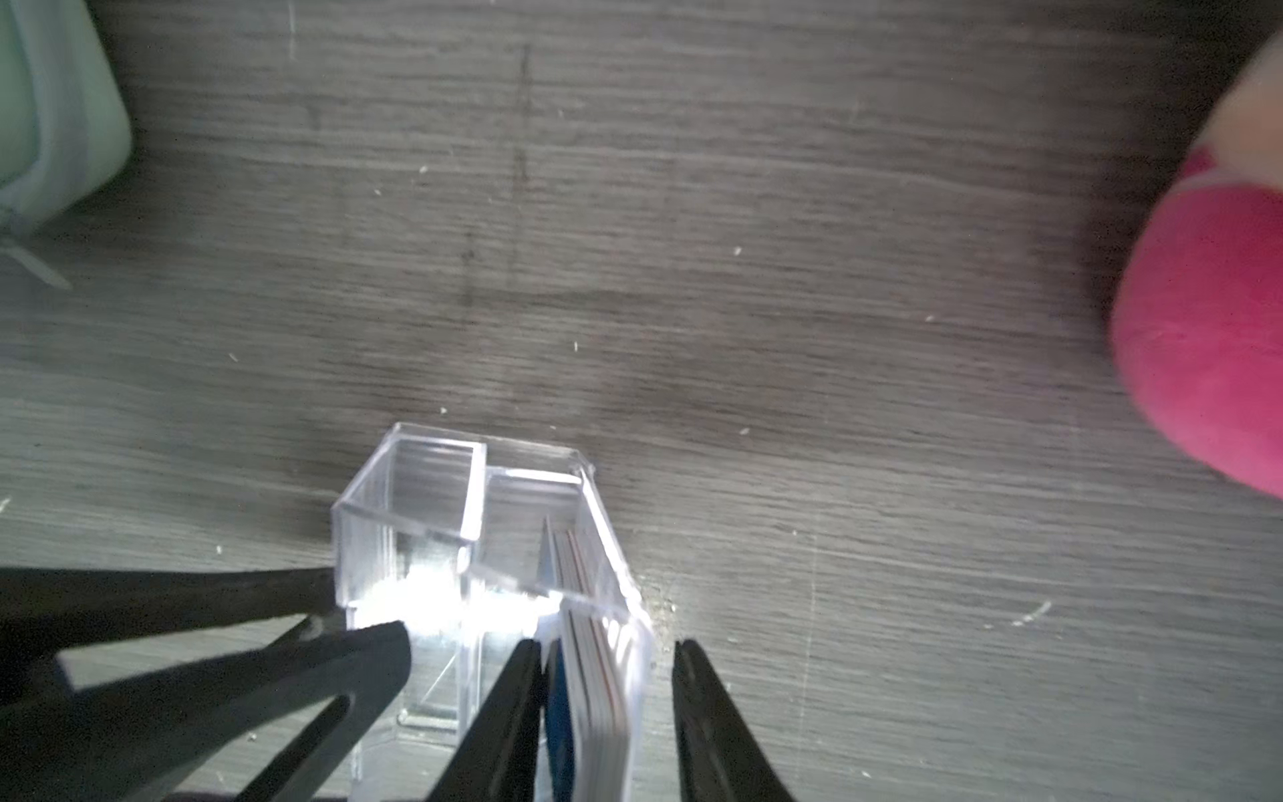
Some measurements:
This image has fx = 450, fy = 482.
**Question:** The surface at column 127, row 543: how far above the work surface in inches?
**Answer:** Its height is 0.0 in.

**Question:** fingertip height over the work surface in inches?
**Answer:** I'd estimate 1.8 in.

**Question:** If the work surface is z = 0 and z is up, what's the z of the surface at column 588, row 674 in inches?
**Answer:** Its height is 2.4 in.

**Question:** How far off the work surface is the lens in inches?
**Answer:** It's 5.0 in up.

